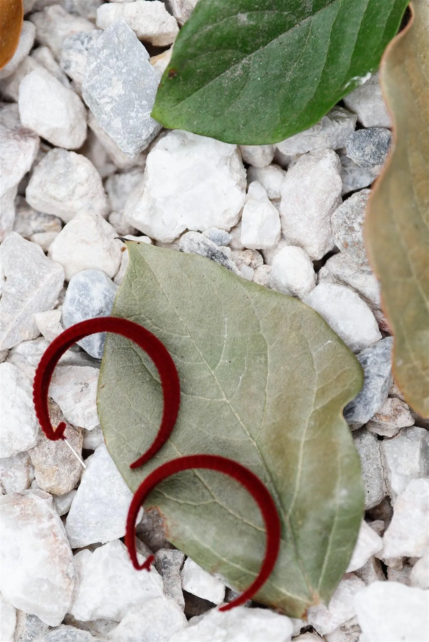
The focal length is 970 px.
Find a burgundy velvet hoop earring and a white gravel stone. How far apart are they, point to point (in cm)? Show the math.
Burgundy velvet hoop earring: at (239, 478), depth ≈ 27.1 cm
White gravel stone: at (121, 88), depth ≈ 31.1 cm
Offset in the image plane ≈ 12.4 cm
Depth offset = 31.1 − 27.1 = 4.0 cm
Straight-line distance = √(offset in the image plane² + depth offset²) = √(12.4² + 4.0²) = 13.0 cm
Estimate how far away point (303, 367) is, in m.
0.282
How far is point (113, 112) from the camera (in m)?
0.312
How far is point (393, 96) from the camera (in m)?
0.261
